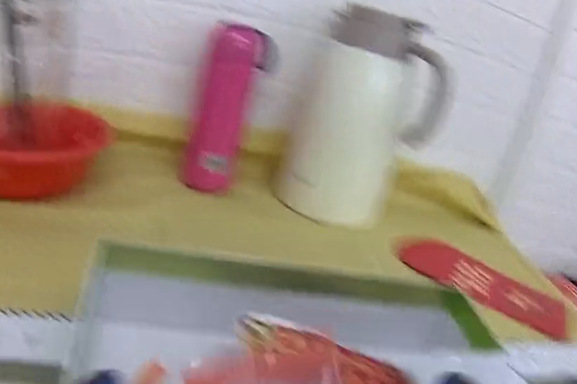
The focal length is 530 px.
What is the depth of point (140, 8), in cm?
56.7
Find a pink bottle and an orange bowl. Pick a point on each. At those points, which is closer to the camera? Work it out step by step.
Pink bottle: at (236, 48), depth ≈ 55.1 cm
Orange bowl: at (41, 156), depth ≈ 45.3 cm
Depths: 45.3 < 55.1
Answer: orange bowl
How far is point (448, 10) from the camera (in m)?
0.65
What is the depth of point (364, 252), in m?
0.59
